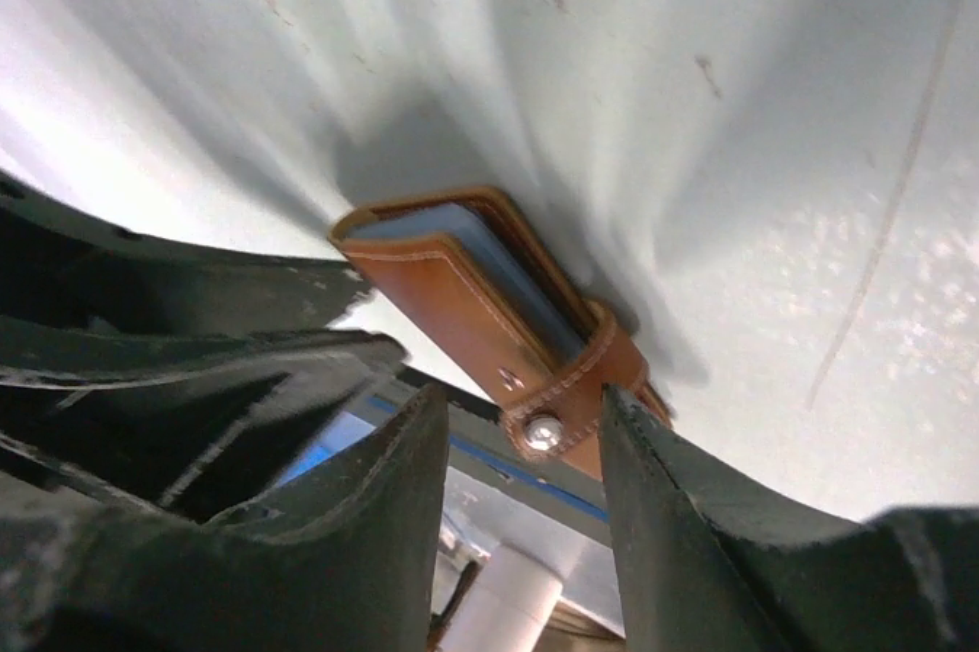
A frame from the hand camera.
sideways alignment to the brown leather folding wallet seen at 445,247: left: 17 mm
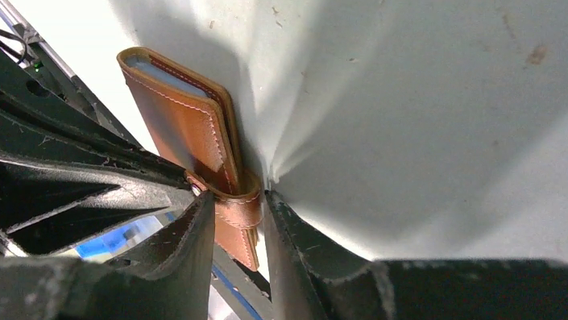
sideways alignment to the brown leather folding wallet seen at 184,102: left: 21 mm
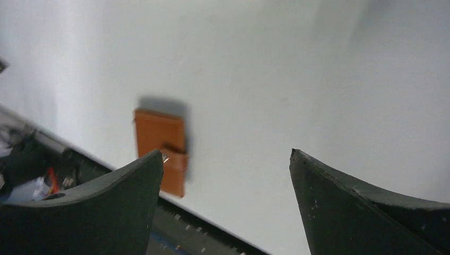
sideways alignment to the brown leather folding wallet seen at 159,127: left: 80 mm
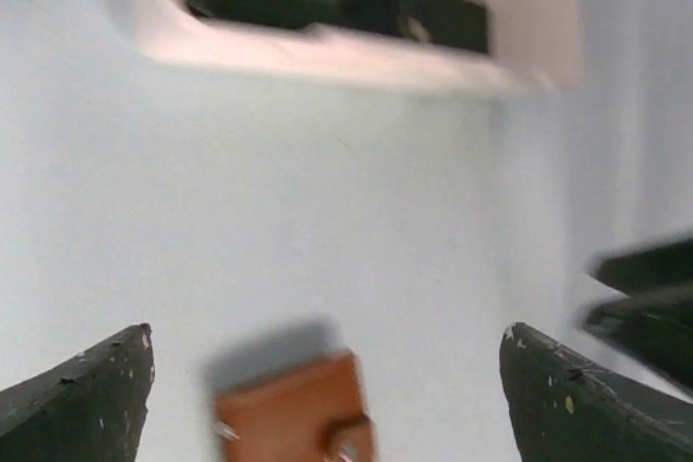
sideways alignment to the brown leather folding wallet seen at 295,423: left: 16 mm
